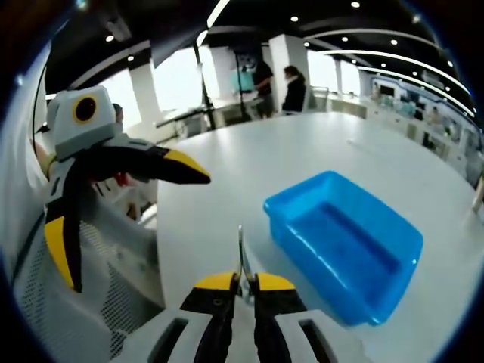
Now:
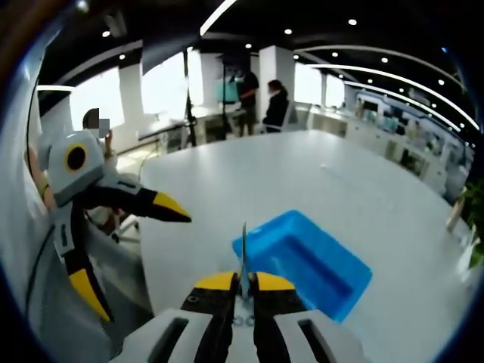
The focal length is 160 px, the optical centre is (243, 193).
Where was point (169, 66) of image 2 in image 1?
[181, 62]
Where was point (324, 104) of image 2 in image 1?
[340, 91]
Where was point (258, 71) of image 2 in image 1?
[270, 60]
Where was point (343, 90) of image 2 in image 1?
[358, 76]
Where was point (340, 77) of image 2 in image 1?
[353, 62]
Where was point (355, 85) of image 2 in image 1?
[370, 70]
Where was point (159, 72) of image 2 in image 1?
[172, 68]
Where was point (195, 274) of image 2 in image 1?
[217, 250]
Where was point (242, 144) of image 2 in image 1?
[263, 124]
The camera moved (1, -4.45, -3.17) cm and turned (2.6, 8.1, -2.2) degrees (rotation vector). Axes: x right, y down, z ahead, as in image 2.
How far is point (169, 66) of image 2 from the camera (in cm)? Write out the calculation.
Same point in image 1: (181, 62)
Lens distortion: too large to triangulate
Depth ≈ 257.6 cm
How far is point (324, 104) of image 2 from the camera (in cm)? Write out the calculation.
Same point in image 1: (340, 91)
Lens distortion: too large to triangulate
Depth ≈ 416.3 cm
